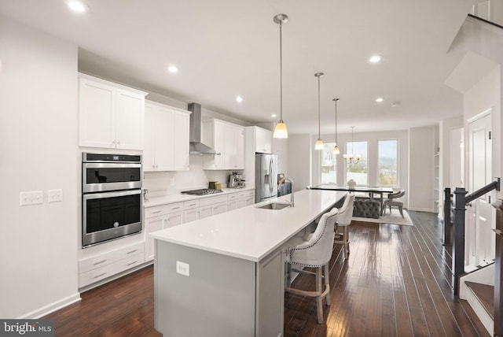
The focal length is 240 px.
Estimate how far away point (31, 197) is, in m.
2.187
